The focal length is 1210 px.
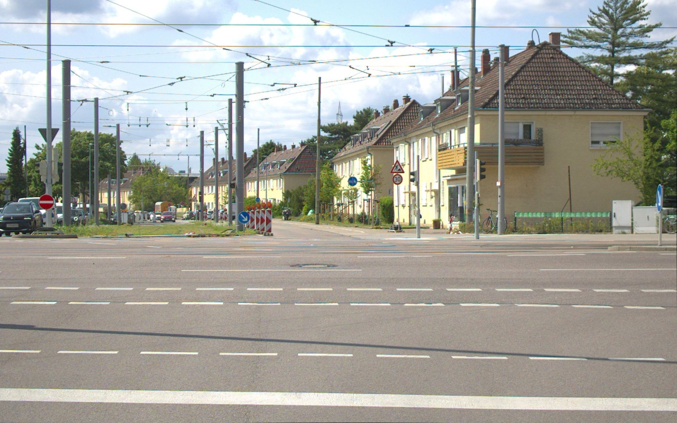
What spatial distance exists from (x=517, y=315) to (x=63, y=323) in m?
5.34

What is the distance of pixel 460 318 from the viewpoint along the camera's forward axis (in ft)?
46.4

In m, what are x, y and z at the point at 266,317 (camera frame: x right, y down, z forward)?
(-0.80, 1.26, 13.80)

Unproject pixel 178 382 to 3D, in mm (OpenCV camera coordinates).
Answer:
(-1240, 1369, 9515)

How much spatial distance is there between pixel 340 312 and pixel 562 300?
338cm

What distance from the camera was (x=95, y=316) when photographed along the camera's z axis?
1382 cm

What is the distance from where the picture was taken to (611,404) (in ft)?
29.4

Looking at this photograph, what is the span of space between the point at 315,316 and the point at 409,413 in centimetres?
580

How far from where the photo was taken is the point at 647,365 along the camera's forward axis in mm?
10859

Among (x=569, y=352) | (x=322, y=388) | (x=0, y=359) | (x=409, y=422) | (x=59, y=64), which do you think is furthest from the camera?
(x=59, y=64)

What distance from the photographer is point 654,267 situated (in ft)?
68.9

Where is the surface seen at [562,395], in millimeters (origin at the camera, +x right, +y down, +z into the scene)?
(1739, 1438, 9290)

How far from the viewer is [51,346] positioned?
11.4m

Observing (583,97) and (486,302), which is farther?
(583,97)

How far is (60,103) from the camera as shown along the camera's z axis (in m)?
49.3

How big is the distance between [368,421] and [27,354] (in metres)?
4.13

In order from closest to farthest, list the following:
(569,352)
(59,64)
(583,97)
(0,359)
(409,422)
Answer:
(409,422), (0,359), (569,352), (59,64), (583,97)

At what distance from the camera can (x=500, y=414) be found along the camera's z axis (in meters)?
8.46

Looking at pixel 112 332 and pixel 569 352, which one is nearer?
pixel 569 352

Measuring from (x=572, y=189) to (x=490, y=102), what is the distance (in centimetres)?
648

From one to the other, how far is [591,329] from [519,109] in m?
50.3

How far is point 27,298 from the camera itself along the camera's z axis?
15581mm

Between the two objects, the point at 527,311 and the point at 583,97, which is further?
the point at 583,97
